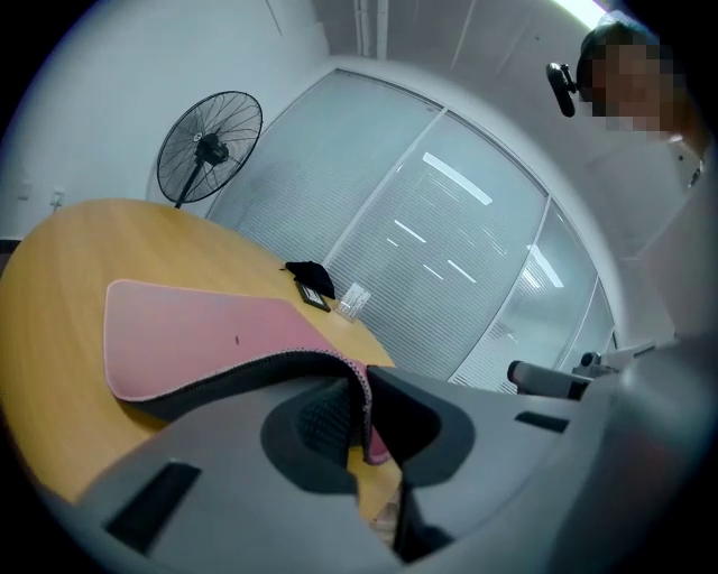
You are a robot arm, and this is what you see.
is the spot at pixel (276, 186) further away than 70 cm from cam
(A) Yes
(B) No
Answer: A
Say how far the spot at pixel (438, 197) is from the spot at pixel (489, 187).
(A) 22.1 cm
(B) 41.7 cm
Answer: B
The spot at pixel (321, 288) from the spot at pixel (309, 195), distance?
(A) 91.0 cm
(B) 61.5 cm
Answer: B
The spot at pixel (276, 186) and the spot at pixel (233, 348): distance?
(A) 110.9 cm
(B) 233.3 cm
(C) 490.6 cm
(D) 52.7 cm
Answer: A
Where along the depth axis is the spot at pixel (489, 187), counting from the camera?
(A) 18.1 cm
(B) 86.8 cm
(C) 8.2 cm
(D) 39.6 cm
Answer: B
